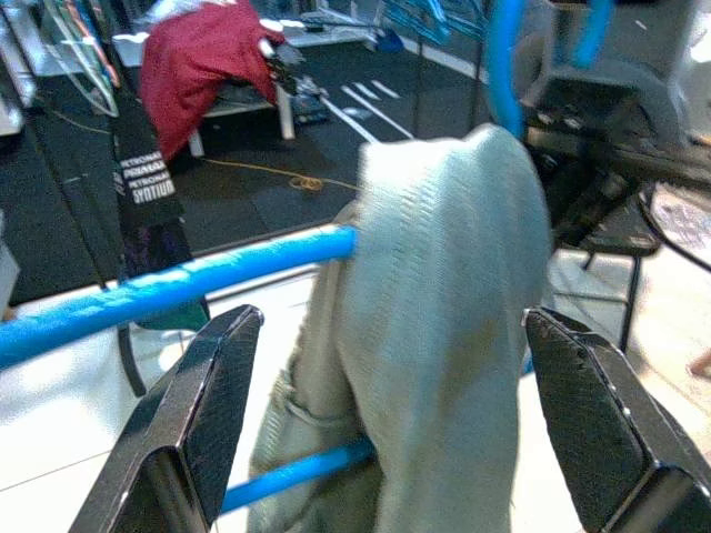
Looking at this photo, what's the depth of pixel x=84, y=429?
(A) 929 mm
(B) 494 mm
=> A
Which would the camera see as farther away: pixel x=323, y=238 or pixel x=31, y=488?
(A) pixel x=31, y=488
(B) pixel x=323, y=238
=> A
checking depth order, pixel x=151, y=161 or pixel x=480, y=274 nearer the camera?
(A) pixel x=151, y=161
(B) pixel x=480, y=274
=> B
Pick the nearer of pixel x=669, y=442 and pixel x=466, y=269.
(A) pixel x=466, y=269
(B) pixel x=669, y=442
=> B
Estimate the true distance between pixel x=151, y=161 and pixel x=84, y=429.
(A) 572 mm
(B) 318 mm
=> A
